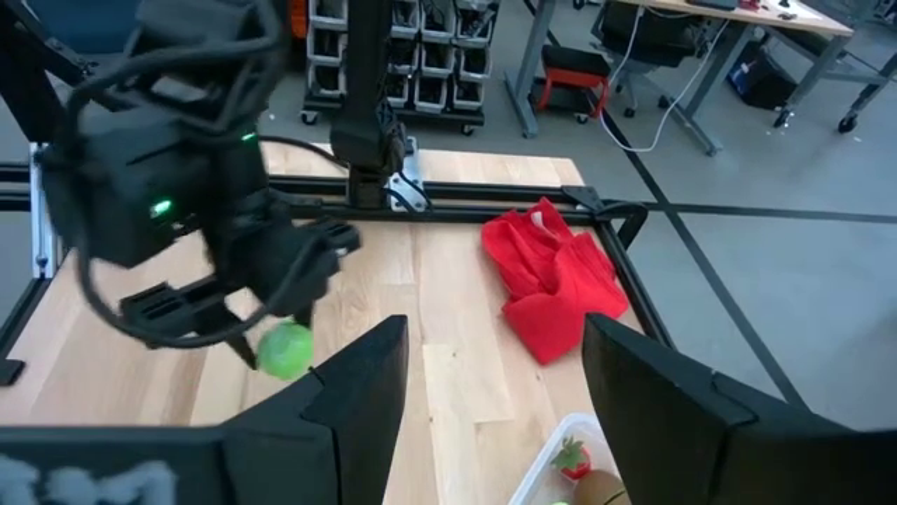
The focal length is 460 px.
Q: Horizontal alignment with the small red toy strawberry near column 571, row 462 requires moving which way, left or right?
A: right
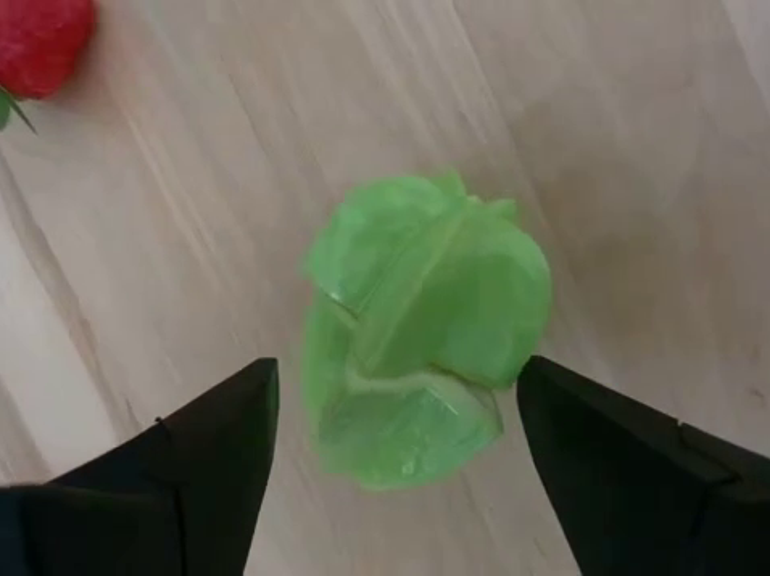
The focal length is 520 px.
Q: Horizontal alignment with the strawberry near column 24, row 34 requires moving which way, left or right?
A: left
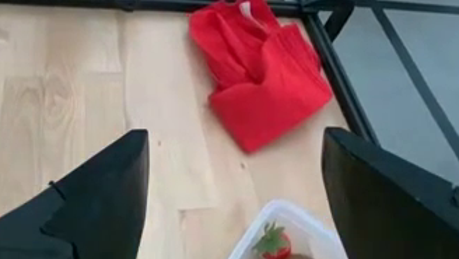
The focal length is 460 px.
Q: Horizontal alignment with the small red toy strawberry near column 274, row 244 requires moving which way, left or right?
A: right
